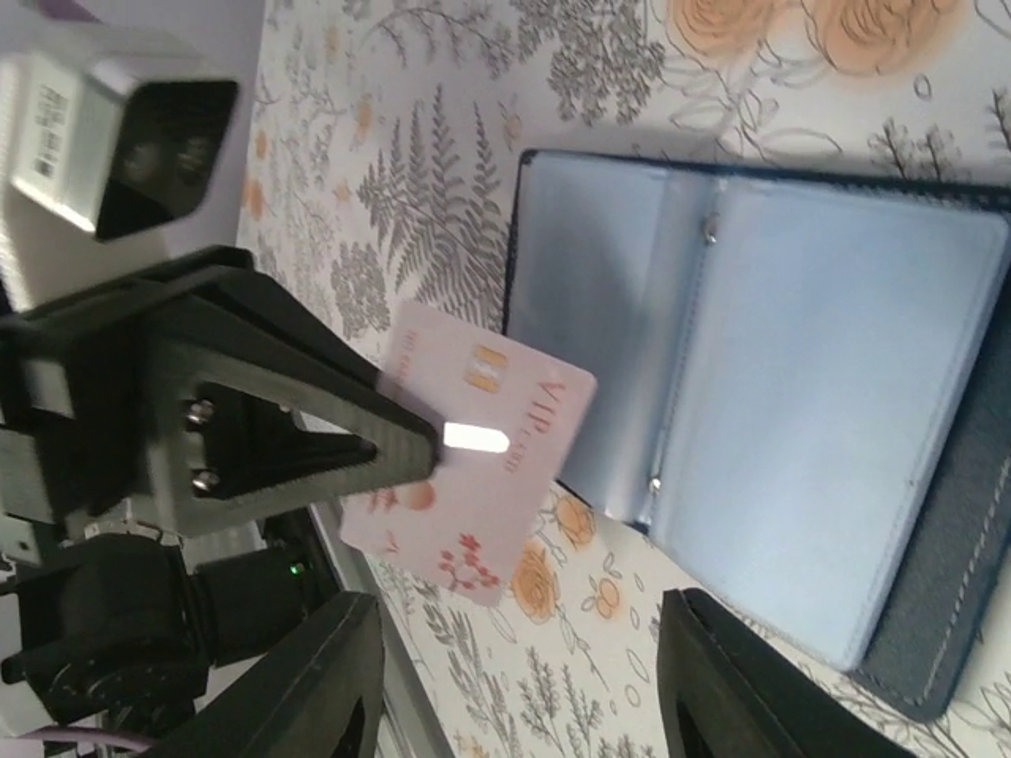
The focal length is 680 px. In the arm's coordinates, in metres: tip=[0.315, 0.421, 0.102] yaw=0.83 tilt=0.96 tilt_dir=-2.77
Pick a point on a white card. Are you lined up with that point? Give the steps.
White card: pixel (474, 474)
Spot straight below the gripper: (828, 527)
Gap right in the picture ~ -0.083 m
Gap up in the picture ~ 0.003 m
Picture right, in the arm's axes = (cos(yaw), sin(yaw)) = (cos(0.83), sin(0.83)) = (0.675, 0.738)
Picture up, in the arm's axes = (-sin(yaw), cos(yaw)) = (-0.738, 0.675)
Move = gap right * picture right + gap up * picture up = -0.083 * (0.675, 0.738) + 0.003 * (-0.738, 0.675) = (-0.058, -0.059) m
New position = tip + move = (0.315, 0.421) + (-0.058, -0.059) = (0.257, 0.362) m
Length of the move = sqrt((-0.058)**2 + (-0.059)**2) = 0.083 m
Lined up (within 0.02 m)? 0.083 >= 0.02, so no
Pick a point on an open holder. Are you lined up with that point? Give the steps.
Open holder: pixel (822, 411)
Spot straight below the gripper: (828, 527)
Gap right in the picture ~ -0.002 m
Gap up in the picture ~ 0.024 m
Picture right, in the arm's axes = (cos(yaw), sin(yaw)) = (cos(0.83), sin(0.83)) = (0.675, 0.738)
Picture up, in the arm's axes = (-sin(yaw), cos(yaw)) = (-0.738, 0.675)
Move = gap right * picture right + gap up * picture up = -0.002 * (0.675, 0.738) + 0.024 * (-0.738, 0.675) = (-0.019, 0.015) m
New position = tip + move = (0.315, 0.421) + (-0.019, 0.015) = (0.296, 0.436) m
Length of the move = sqrt((-0.019)**2 + 0.015**2) = 0.024 m
Lined up (within 0.02 m)? 0.024 >= 0.02, so no
